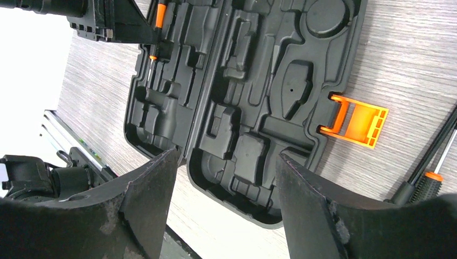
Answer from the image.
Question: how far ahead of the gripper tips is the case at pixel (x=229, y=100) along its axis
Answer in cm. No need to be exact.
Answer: About 13 cm.

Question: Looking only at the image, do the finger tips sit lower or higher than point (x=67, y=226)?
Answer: Higher.

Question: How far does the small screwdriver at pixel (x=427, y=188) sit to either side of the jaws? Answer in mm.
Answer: Right by 157 mm.

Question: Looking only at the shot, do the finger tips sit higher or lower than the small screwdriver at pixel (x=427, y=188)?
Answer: Higher.

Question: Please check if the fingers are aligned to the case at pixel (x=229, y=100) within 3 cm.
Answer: No.

